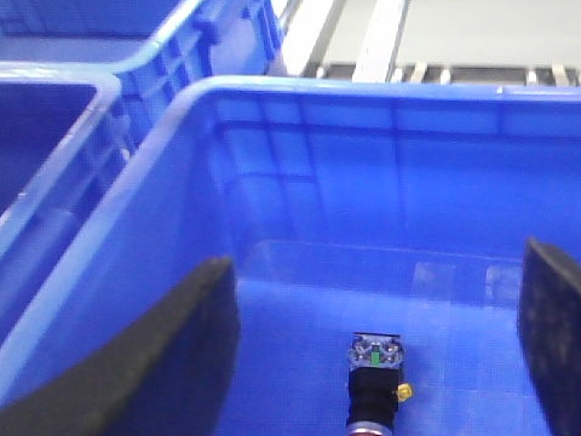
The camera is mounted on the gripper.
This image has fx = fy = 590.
[request] How far forward, along the gripper's axis, is the blue crate at (378, 208) from the tips of the jaws? In cm, please. Just the number.
[reply] 30.1
[request] Sideways, where's the blue crate at (378, 208) compared to the fingertips? In cm, please. Just the number. Use signs: + is right.
[reply] 0.7
